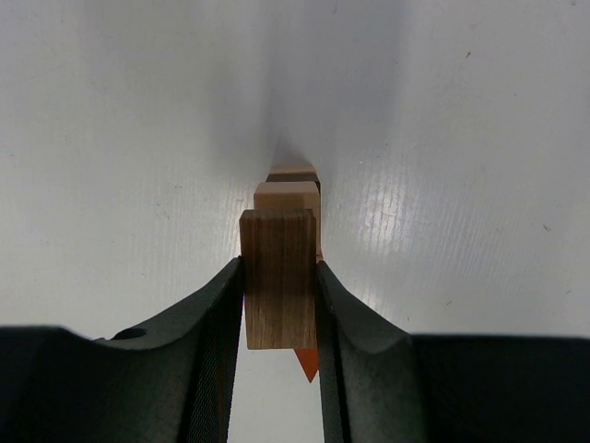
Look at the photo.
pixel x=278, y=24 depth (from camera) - 9 in
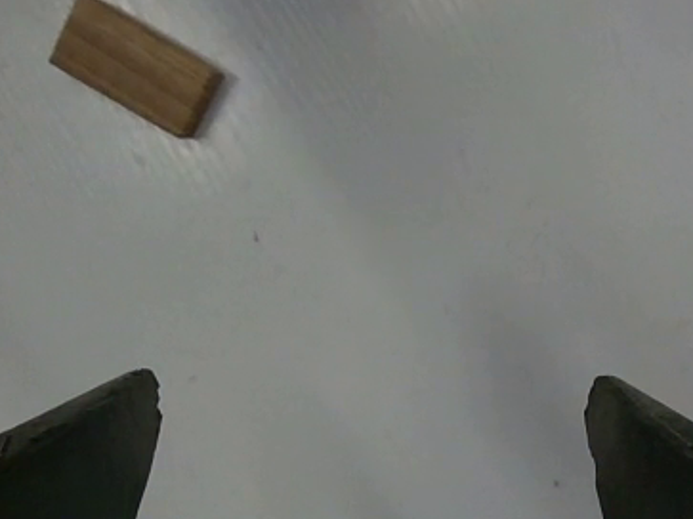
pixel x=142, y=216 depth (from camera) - 13 in
